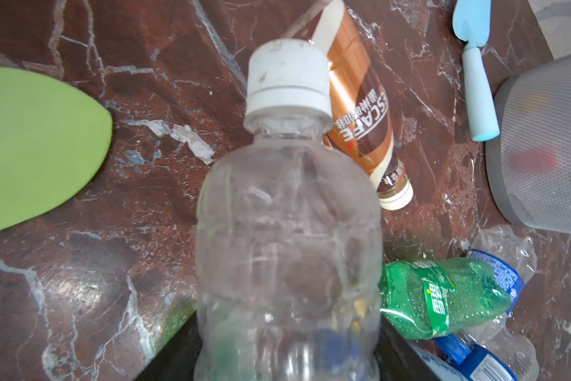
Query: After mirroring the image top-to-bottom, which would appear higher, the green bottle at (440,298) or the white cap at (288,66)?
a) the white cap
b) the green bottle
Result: b) the green bottle
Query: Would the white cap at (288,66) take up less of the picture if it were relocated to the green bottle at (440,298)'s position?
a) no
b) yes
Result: b) yes
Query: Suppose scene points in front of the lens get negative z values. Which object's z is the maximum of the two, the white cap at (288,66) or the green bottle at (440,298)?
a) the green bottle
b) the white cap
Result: b) the white cap
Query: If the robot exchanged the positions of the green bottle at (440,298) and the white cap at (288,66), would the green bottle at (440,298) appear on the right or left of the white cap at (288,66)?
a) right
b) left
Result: b) left
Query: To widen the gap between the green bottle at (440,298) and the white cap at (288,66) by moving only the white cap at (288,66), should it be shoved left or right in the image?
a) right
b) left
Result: b) left
